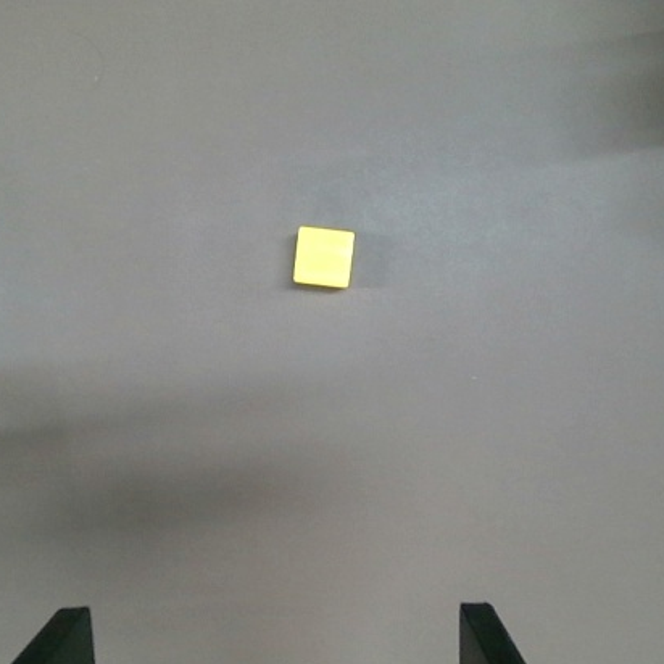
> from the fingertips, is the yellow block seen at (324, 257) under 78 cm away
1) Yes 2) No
1
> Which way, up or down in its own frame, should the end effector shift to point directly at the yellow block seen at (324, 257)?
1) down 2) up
2
